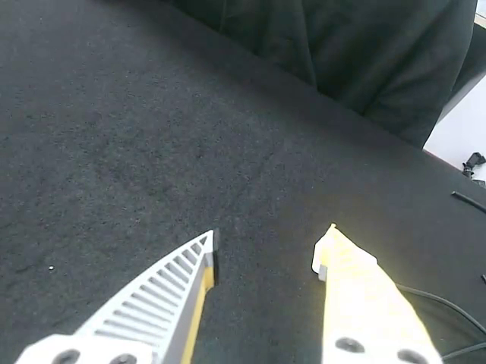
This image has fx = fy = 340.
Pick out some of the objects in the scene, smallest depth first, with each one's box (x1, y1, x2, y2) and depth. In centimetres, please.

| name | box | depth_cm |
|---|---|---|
| black cable | [442, 342, 486, 360] | 27.6 |
| black cable | [396, 284, 486, 335] | 29.4 |
| black cable | [451, 191, 486, 213] | 39.8 |

